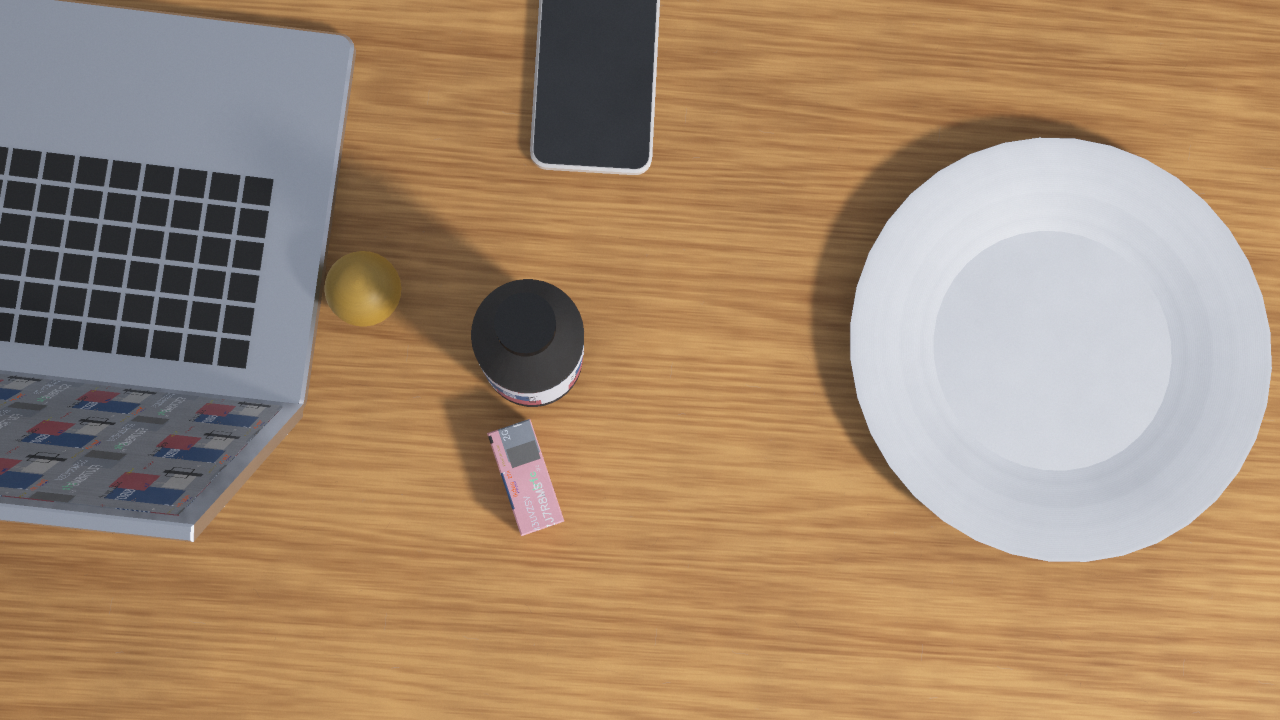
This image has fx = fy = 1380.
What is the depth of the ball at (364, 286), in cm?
77.3
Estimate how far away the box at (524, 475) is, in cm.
76.7
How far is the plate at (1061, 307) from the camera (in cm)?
80.9
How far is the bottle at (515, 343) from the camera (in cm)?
69.6
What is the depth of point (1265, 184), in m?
0.842
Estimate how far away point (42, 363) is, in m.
0.782
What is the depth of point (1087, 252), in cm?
82.8
